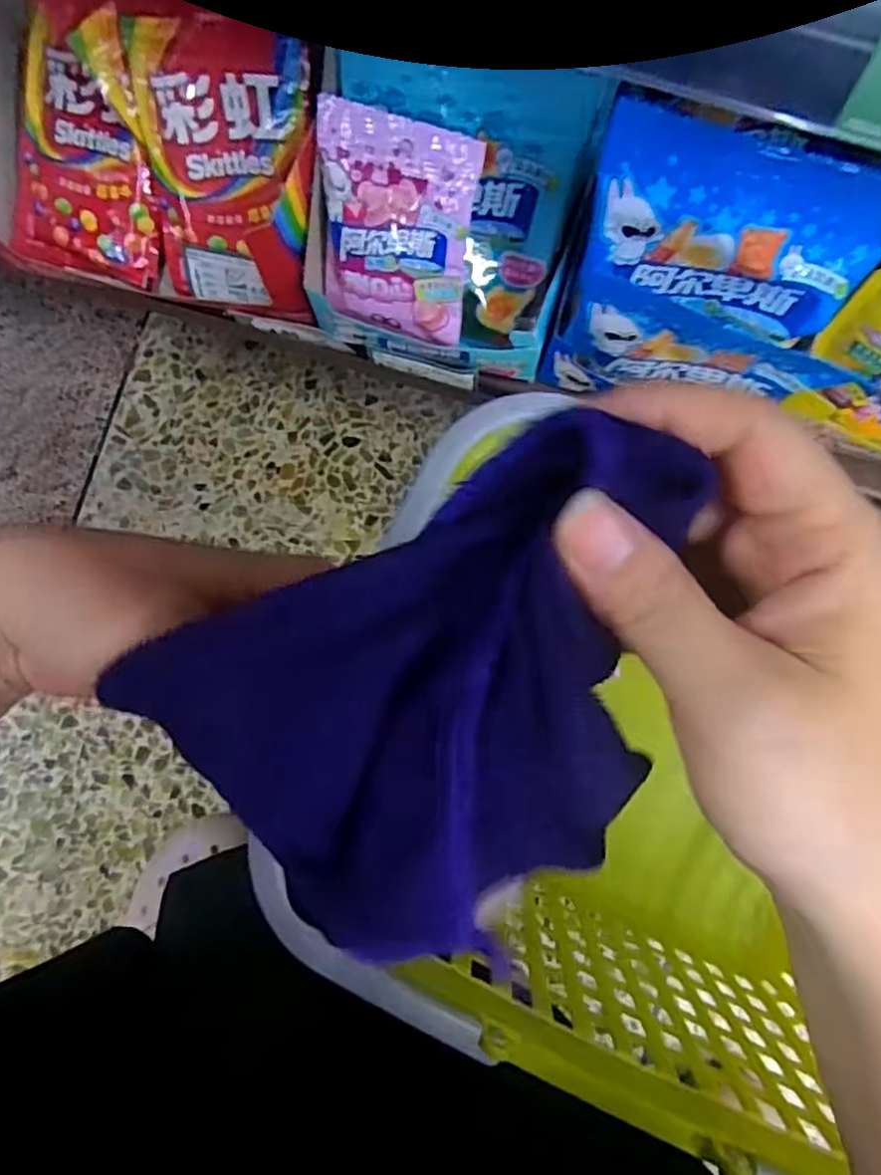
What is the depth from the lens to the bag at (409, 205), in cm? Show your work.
Edges: (400, 114), (400, 334)
Physical size parallel to the image plane ≈ 10.7 cm
Size in pixels = 334 − 114 = 220 px
Focal length ≈ 660 px
Depth = focal length × physical size ÷ size in pixels = 660 × 10.7 ÷ 220 = 32.1 cm
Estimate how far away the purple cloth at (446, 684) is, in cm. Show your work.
Edges: (193, 771), (719, 474)
Physical size parallel to the image plane ≈ 11.9 cm
Size in pixels = √((719 − 193)² + (771 − 474)²) = 604 px
Depth = focal length × physical size ÷ size in pixels = 660 × 11.9 ÷ 604 = 13.0 cm
